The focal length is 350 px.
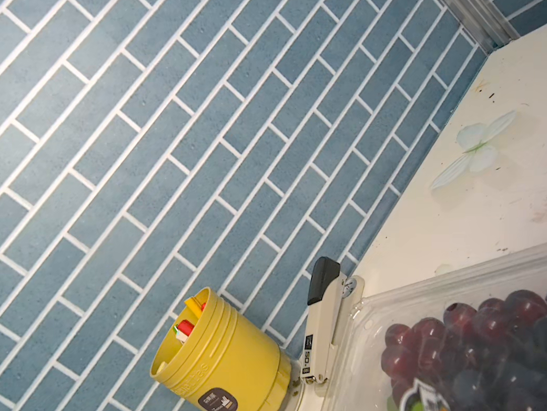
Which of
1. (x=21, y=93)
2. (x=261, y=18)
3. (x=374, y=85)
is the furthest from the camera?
(x=374, y=85)

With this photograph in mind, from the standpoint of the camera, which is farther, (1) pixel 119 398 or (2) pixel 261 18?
(2) pixel 261 18

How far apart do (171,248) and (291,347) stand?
21.5cm

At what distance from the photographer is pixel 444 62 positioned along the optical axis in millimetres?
599

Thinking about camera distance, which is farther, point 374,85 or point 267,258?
point 374,85

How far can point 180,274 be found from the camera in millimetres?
467

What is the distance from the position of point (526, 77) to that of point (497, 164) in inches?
5.87

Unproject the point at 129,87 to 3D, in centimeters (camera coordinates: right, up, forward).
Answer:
(-19.1, 14.4, 45.9)

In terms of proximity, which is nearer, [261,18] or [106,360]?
[106,360]

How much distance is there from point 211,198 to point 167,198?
59 mm

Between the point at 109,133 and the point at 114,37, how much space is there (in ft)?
0.383

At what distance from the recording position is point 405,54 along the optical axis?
0.578m

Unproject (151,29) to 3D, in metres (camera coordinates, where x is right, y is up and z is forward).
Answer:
(-0.165, 0.218, 0.470)

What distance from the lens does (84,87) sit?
44.3 cm

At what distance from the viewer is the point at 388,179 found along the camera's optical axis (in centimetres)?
56.2

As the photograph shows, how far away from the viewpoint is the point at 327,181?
0.532 metres

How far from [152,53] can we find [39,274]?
300 mm

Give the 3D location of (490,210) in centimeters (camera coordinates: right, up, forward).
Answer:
(21.5, -0.6, 36.6)

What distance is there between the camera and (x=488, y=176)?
1.326 ft

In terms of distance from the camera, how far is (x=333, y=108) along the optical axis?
539 mm

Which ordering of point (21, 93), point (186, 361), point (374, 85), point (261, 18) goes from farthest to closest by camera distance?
point (374, 85)
point (261, 18)
point (21, 93)
point (186, 361)

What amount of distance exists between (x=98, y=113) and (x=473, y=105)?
51.8cm

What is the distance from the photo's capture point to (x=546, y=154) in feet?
1.179
